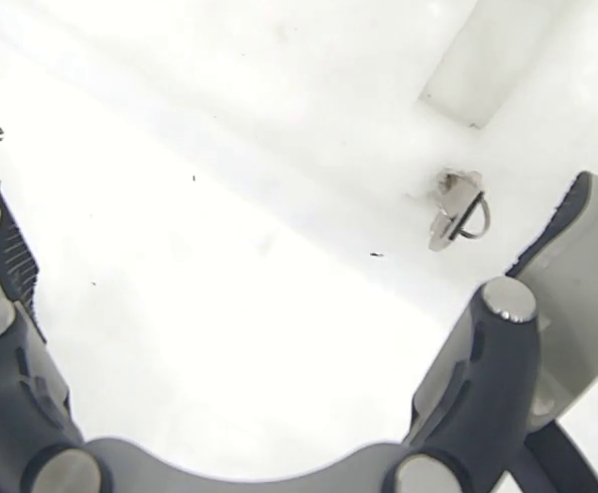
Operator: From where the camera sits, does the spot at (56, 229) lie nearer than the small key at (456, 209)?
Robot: No
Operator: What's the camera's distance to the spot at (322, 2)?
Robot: Roughly 0.139 m
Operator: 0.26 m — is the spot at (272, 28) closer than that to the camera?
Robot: Yes
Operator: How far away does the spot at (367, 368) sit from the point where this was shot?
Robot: Roughly 0.244 m
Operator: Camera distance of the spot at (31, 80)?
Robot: Roughly 0.235 m
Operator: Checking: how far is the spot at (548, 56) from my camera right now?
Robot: Roughly 0.126 m
